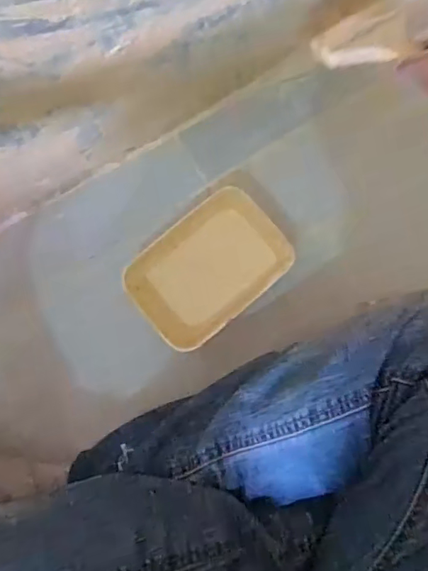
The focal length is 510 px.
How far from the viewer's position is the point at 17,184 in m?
0.553

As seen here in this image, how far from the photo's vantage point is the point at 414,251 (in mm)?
619

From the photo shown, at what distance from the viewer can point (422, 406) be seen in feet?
1.271

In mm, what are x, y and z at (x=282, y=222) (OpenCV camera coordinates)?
(84, -78, 626)

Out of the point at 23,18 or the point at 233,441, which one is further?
the point at 233,441

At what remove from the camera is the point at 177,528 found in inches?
18.41

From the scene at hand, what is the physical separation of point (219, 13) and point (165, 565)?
1.637 feet

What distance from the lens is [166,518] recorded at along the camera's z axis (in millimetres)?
470

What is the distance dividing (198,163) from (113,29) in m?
0.248

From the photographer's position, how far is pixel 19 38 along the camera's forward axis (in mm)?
362

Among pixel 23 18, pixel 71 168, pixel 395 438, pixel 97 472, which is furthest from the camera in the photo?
pixel 71 168

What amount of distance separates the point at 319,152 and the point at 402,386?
1.203ft

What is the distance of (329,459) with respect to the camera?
1.408 feet

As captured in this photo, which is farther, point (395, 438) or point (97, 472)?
point (97, 472)

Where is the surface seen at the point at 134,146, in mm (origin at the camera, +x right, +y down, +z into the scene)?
(-99, -173, 627)

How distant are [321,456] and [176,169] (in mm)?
384

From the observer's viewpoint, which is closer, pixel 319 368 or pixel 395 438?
pixel 395 438

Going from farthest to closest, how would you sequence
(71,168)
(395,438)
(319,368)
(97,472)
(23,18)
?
(71,168) → (97,472) → (319,368) → (395,438) → (23,18)

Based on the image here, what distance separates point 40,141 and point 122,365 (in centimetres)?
26.8

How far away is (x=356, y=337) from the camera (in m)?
0.439

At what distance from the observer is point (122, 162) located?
627 millimetres

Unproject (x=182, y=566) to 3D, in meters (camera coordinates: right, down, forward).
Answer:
(-0.028, 0.245, 0.457)

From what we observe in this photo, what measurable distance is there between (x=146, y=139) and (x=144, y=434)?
349 millimetres
